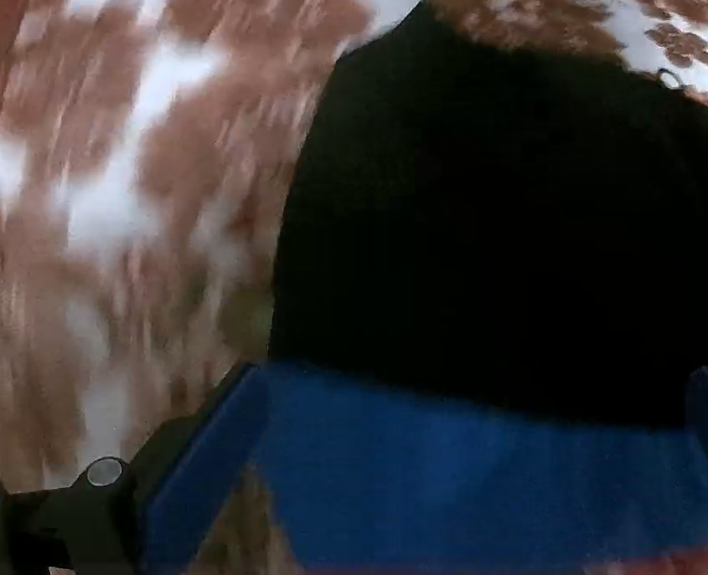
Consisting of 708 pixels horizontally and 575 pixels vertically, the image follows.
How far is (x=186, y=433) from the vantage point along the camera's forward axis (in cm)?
9.4

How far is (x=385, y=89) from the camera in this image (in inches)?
10.86

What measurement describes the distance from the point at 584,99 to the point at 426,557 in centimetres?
26.3

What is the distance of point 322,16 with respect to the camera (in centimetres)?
41.7

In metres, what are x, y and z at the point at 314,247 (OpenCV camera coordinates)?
(-0.018, -0.018, 0.233)

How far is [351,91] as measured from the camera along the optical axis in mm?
282

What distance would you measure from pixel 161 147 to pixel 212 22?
0.156 metres

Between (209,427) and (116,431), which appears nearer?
(209,427)

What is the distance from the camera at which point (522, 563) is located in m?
0.179

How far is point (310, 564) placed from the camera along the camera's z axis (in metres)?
0.178

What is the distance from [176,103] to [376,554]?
32.7cm

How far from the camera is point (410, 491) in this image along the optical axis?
0.606 ft

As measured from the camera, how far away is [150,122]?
346 millimetres

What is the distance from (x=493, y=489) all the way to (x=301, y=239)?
0.136 metres

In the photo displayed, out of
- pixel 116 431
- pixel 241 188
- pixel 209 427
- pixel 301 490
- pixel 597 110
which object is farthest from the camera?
pixel 241 188

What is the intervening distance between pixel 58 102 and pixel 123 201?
0.458 ft

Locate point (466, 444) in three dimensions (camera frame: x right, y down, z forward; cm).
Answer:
(4.1, 6.2, 19.1)

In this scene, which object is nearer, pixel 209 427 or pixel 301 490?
pixel 209 427

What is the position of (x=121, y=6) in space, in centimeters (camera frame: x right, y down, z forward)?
(-24.4, -25.7, 41.3)

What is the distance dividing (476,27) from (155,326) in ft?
1.201

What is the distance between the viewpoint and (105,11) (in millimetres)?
411

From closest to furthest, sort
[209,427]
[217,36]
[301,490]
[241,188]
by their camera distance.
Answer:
[209,427] → [301,490] → [241,188] → [217,36]

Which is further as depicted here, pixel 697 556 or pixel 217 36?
pixel 217 36
